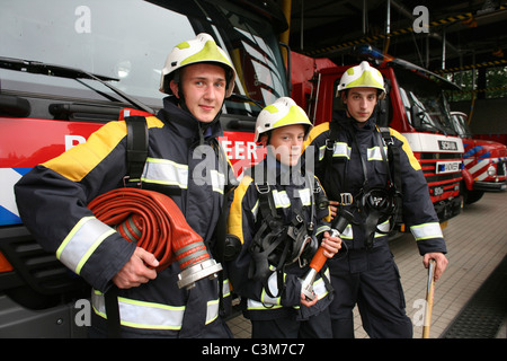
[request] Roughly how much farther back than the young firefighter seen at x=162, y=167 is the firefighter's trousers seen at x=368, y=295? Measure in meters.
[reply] 0.71 meters
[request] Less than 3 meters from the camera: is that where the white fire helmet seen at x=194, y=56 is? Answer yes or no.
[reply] Yes
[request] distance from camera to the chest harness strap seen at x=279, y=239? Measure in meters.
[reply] 1.81 meters
